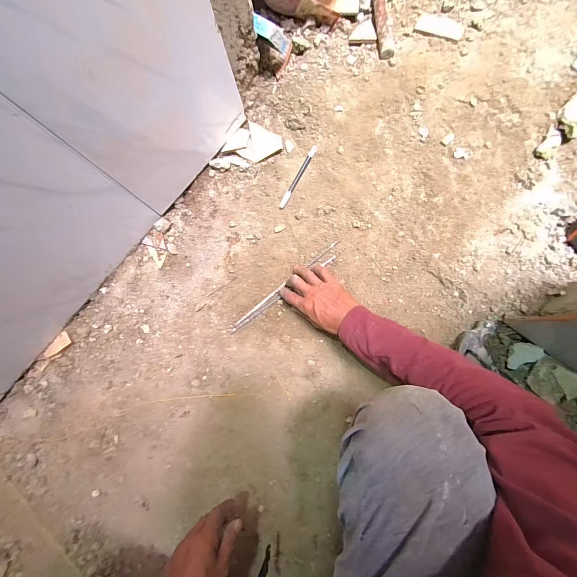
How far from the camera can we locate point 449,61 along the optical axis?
60.2cm

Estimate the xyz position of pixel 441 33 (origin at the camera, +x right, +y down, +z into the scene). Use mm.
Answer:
(338, -563, 626)

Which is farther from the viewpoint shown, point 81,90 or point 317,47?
point 317,47

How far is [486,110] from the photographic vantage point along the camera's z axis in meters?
0.570

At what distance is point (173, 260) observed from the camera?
0.633 meters

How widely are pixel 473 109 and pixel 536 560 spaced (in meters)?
0.701

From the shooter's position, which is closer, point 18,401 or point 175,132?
point 175,132

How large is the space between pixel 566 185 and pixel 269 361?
2.252 ft

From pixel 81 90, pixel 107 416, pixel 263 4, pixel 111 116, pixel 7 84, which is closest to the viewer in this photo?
pixel 7 84

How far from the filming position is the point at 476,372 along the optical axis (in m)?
0.353

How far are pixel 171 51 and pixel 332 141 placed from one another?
32.4 centimetres

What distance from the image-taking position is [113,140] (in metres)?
0.437

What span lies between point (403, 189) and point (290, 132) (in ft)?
0.900

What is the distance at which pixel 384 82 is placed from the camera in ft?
1.967

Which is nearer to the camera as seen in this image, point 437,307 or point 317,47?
point 437,307

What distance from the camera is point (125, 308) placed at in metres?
0.638

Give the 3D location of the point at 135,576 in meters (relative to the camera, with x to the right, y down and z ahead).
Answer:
(-0.295, 0.557, 0.549)

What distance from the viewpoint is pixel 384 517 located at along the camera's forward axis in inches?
9.38

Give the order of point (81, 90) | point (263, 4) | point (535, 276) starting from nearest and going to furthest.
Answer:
point (81, 90) → point (535, 276) → point (263, 4)

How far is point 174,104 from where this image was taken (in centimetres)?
50.1

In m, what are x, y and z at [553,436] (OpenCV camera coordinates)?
(0.246, 0.137, 0.263)

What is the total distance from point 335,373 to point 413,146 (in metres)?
0.486

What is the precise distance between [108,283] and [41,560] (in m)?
0.596
